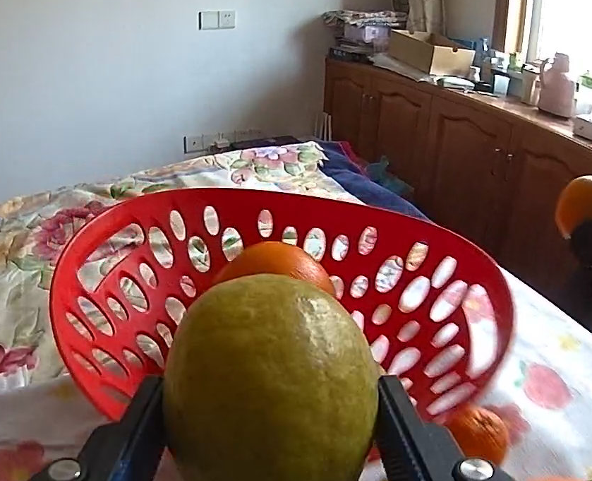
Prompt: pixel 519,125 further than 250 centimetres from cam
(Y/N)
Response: N.

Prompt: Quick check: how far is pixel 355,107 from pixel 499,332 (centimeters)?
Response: 195.7 centimetres.

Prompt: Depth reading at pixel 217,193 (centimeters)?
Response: 31.6 centimetres.

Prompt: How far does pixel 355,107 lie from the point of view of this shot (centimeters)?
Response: 201.2 centimetres.

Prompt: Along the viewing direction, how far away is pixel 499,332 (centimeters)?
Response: 18.9 centimetres.

